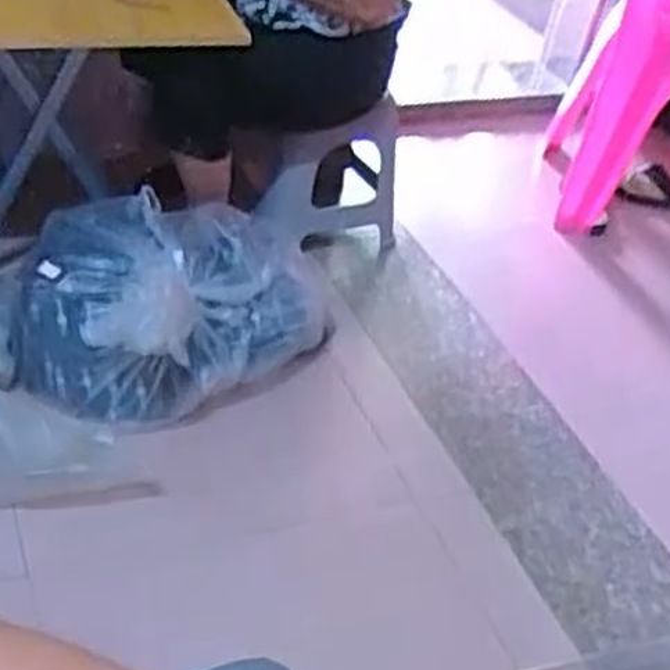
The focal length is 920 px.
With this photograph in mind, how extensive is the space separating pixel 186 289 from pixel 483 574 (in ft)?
2.089

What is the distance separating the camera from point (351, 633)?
54.41 inches

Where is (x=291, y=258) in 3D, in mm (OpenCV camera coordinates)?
(-80, -122, 1646)

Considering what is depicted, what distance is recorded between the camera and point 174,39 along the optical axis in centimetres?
144.5

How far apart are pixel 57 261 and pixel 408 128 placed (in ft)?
4.288

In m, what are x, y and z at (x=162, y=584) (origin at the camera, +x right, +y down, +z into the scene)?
(-0.272, 0.394, 1.383)

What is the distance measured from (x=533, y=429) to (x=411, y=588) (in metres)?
0.381

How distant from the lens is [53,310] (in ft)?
4.504

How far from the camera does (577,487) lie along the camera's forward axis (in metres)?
1.482

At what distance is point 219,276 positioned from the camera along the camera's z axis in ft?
4.970

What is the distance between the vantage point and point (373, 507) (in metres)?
1.429

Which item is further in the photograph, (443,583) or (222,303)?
(222,303)

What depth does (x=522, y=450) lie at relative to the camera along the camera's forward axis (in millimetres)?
1557

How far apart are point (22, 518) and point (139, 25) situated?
2.446 ft

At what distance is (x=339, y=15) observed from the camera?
1.645 metres

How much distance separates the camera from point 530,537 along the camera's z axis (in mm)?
1389

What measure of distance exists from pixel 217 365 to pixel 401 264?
0.654m

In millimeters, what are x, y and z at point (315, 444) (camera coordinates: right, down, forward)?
(-33, 181, 1474)

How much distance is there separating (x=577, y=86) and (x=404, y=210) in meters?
0.477
